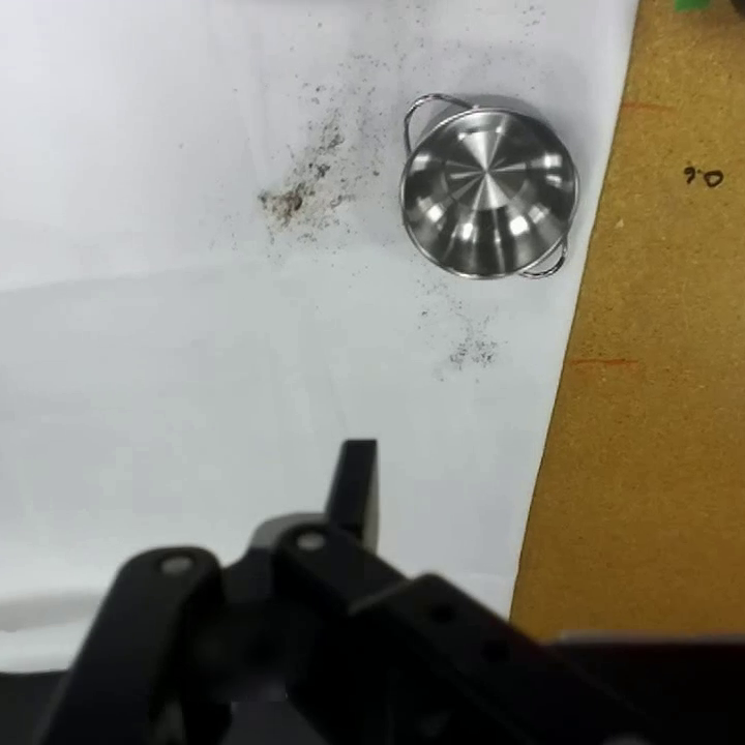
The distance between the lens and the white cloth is 64.2 centimetres.
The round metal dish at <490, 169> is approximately 12.4 centimetres in width.
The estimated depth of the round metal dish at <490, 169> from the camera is 52.9 centimetres.
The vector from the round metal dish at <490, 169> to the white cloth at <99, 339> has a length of 36.1 centimetres.
